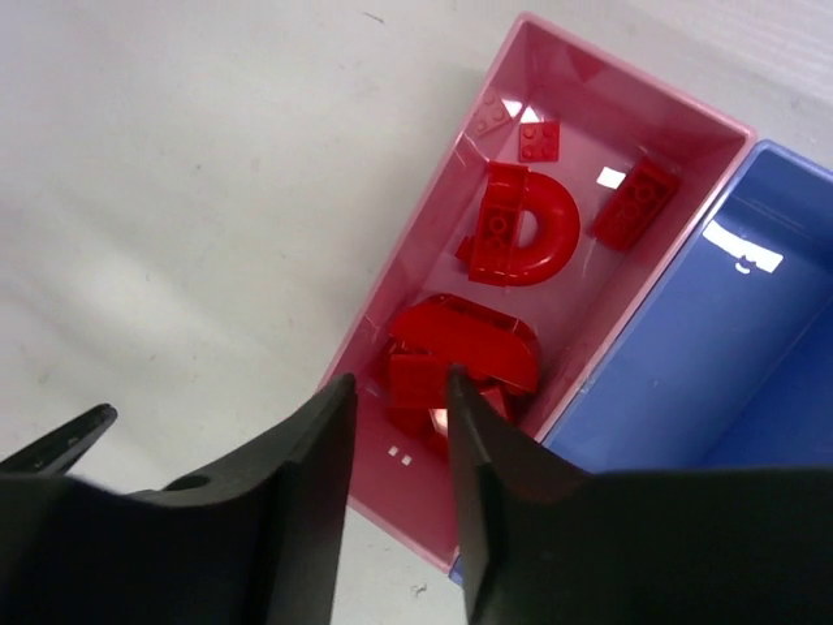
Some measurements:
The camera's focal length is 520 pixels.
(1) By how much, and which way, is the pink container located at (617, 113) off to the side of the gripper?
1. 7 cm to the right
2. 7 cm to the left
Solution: 1
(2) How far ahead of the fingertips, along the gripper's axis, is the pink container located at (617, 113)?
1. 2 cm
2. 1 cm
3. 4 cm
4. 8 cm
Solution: 4
